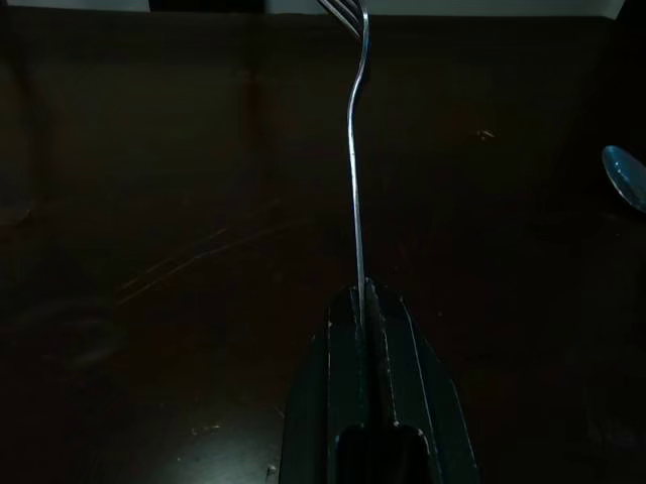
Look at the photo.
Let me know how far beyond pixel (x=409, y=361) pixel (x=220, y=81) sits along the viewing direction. 313 mm
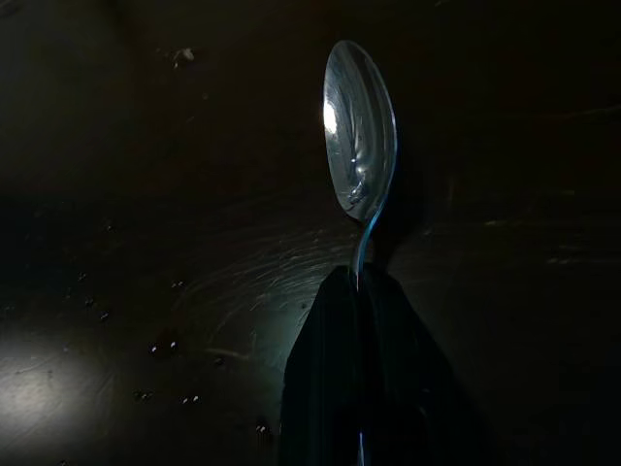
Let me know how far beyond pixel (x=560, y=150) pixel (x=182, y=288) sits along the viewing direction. 36 mm
